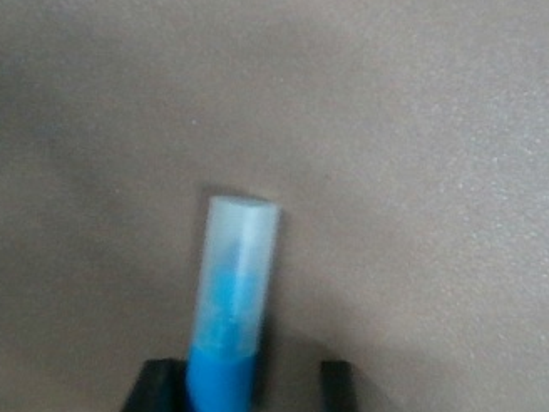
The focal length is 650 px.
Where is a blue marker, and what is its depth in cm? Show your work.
Position in the image: (240, 238)
Endpoints: (186, 374), (252, 384)
Size in the image = sqrt((252 - 186)**2 + (384 - 374)**2) = 67 px
Physical size ~ 1.5 cm
Depth = focal length * physical size / size in the image = 650 * 1.5 / 67 = 14.6 cm
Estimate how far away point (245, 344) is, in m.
0.145
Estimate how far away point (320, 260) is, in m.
0.153
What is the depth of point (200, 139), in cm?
15.3
